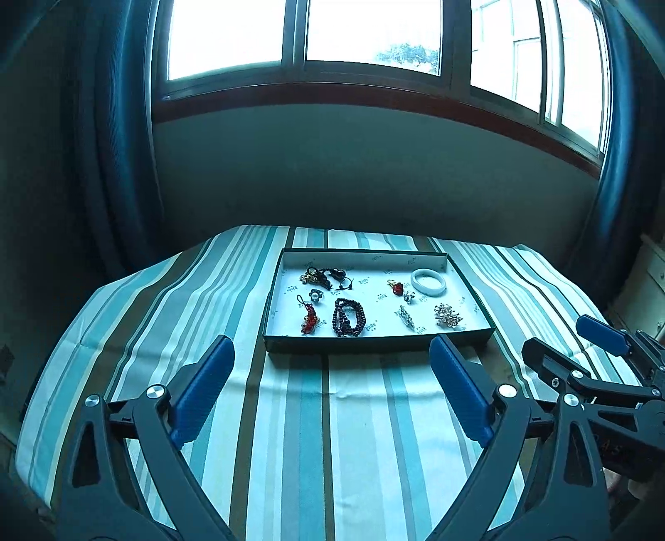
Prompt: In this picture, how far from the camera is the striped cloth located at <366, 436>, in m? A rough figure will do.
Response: The striped cloth located at <366, 436> sits 0.23 metres from the camera.

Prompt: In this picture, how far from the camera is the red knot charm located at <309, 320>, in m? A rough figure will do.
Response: The red knot charm located at <309, 320> sits 0.35 metres from the camera.

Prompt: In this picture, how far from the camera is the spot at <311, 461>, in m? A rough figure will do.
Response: The spot at <311, 461> sits 0.20 metres from the camera.

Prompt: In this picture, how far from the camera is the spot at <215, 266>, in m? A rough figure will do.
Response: The spot at <215, 266> sits 0.50 metres from the camera.

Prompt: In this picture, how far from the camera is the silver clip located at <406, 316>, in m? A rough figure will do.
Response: The silver clip located at <406, 316> sits 0.37 metres from the camera.

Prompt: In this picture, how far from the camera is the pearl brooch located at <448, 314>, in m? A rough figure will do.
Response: The pearl brooch located at <448, 314> sits 0.37 metres from the camera.

